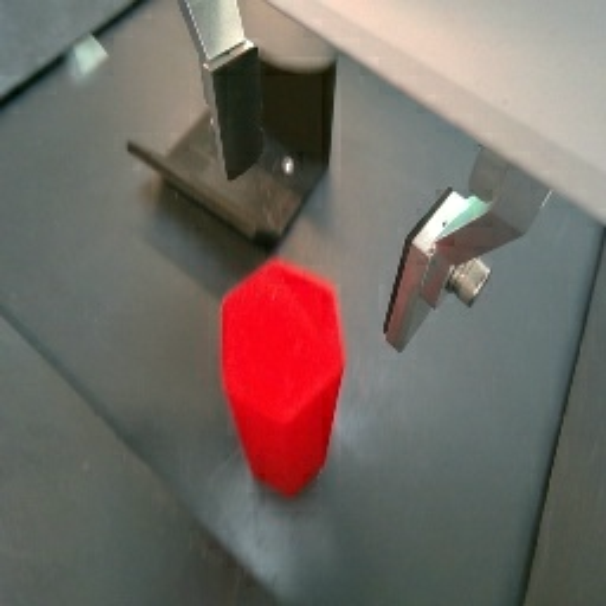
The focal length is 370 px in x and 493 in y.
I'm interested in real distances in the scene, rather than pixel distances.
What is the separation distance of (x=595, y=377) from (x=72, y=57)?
1.642ft

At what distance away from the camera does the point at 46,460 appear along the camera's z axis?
0.600ft

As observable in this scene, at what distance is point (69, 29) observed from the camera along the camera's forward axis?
0.381 m

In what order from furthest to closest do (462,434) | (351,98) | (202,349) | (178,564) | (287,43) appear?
(351,98) > (287,43) > (202,349) > (462,434) > (178,564)

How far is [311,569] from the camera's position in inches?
7.75

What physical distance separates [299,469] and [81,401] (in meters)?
0.139

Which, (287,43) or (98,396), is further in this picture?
(287,43)

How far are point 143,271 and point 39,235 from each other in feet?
0.303

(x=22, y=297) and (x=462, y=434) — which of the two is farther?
(x=22, y=297)

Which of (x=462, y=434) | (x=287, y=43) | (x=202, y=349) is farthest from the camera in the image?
(x=287, y=43)

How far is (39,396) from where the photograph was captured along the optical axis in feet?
0.688

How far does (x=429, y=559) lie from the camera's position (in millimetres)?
198

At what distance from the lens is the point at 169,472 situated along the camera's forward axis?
21.7 centimetres

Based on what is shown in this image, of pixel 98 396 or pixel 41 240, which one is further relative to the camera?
pixel 41 240

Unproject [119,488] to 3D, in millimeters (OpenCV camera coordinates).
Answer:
(-91, 72, 189)

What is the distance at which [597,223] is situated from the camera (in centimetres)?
29.2

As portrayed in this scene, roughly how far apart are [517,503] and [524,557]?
0.021m

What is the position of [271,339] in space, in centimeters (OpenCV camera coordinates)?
(-0.9, 1.0, 13.7)

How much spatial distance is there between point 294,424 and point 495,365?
174mm

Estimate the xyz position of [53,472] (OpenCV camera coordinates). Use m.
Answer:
(-0.119, 0.063, 0.180)

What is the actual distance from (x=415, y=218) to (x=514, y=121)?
0.781 ft

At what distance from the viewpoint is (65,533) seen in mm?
162

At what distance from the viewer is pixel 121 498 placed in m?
0.186
